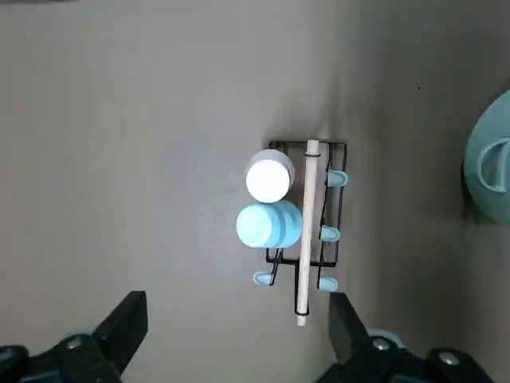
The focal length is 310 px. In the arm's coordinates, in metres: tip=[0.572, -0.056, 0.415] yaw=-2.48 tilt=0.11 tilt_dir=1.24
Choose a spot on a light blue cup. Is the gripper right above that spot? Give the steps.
Light blue cup: at (264, 225)
Going straight down, the gripper lands at: (271, 199)
Offset right in the image ≈ -0.008 m
Offset up in the image ≈ -0.036 m
Image right, in the arm's axes = (cos(yaw), sin(yaw)) = (cos(-2.48), sin(-2.48)) = (-0.789, -0.614)
Image up, in the arm's axes = (-sin(yaw), cos(yaw)) = (0.614, -0.789)
Move = offset right · image right + offset up · image up = -0.008 · (-0.789, -0.614) + (-0.036) · (0.614, -0.789) = (-0.016, 0.033) m
New position = tip + move = (0.572, -0.056) + (-0.016, 0.033) = (0.556, -0.023) m
Distance to move = √((-0.016)² + 0.033²) = 0.037 m
Lined up (within 0.02 m)? 0.037 ≥ 0.02, so no
